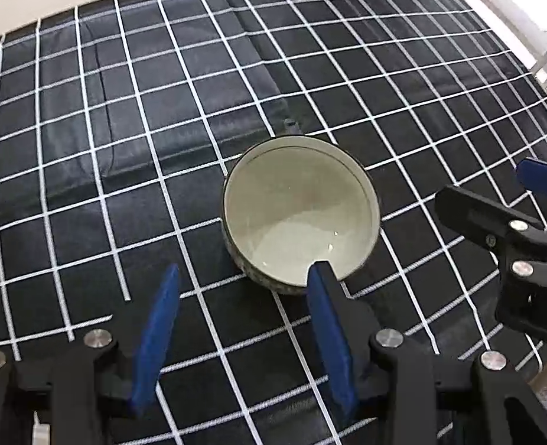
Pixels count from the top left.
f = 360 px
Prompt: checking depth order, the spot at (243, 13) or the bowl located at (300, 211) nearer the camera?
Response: the bowl located at (300, 211)

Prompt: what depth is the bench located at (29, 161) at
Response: 25.3 centimeters

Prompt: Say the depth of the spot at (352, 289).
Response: 26.1 centimeters

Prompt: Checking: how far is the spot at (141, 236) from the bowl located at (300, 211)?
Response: 11.7 centimeters

